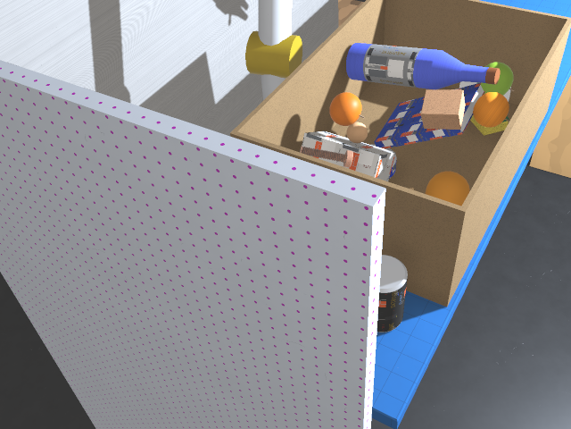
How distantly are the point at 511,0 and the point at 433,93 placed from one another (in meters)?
0.82

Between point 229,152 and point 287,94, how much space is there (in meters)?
0.71

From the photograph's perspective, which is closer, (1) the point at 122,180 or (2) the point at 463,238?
(1) the point at 122,180

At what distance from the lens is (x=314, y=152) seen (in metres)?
1.11

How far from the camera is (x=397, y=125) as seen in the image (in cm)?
124.1

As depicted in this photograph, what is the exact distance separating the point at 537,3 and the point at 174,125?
1537 millimetres

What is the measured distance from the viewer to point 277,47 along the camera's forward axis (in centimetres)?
121.3

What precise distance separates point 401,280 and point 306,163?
527 mm

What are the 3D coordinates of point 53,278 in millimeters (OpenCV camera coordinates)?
(-306, 84, 824)

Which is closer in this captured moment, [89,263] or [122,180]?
[122,180]

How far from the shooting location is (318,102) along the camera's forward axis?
1262mm

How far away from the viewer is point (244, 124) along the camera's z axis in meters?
1.04

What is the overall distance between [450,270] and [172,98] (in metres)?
0.90

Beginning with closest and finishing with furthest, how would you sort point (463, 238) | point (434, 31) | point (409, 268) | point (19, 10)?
1. point (463, 238)
2. point (409, 268)
3. point (19, 10)
4. point (434, 31)

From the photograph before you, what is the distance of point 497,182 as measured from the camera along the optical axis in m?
1.05

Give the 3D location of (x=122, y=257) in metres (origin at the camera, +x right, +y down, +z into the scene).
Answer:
(-0.174, 0.046, 0.666)

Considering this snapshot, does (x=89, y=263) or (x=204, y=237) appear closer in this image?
(x=204, y=237)

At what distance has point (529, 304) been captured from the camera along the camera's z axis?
2010 millimetres

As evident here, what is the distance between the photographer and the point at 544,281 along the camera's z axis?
2.07 m

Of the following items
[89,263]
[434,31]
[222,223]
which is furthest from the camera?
[434,31]

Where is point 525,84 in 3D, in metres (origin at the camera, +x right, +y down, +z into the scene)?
(0.518, -0.280, 1.346)

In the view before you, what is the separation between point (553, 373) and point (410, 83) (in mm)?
1087

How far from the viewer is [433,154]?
4.224 ft
